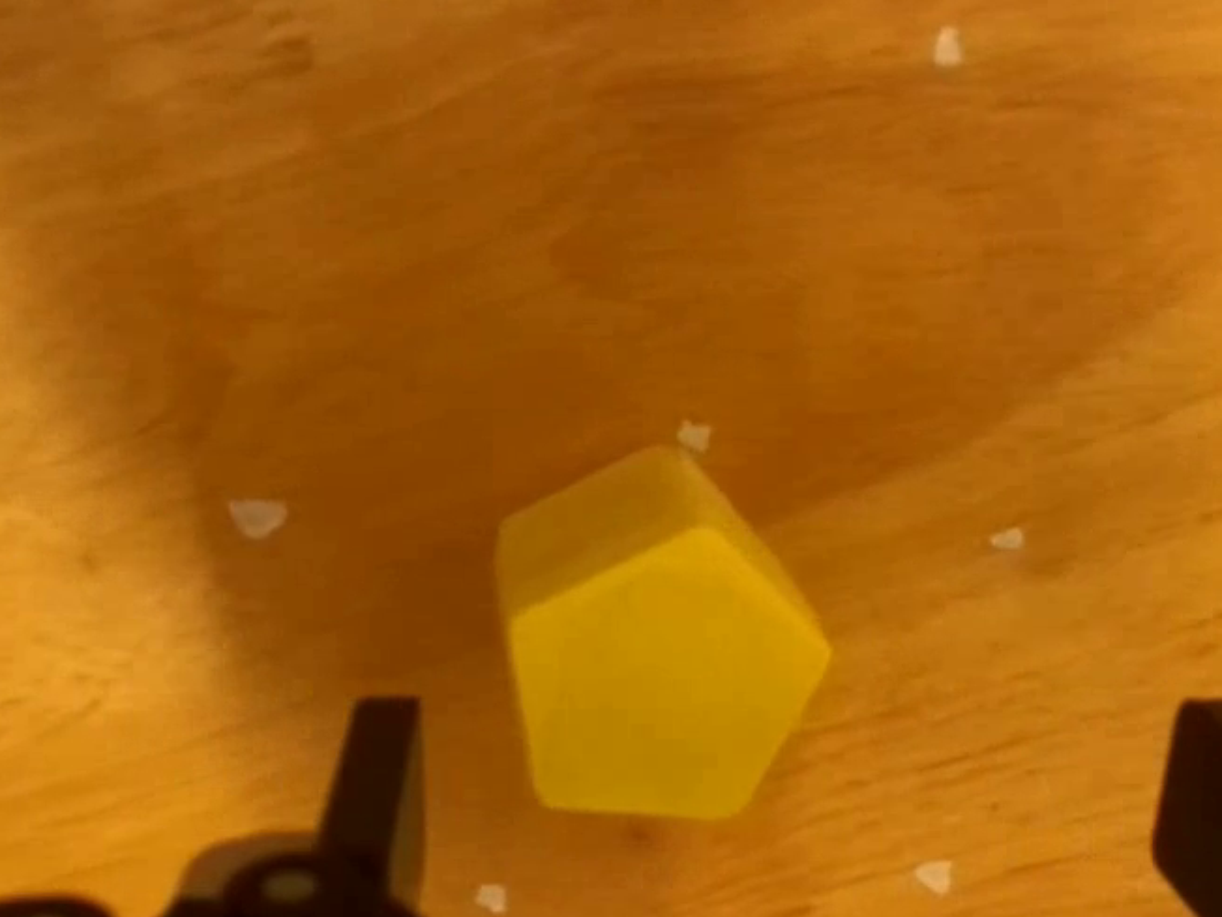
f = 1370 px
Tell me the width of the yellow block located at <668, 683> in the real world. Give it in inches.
Roughly 1.5 inches.

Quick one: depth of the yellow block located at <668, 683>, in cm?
Roughly 17.2 centimetres.

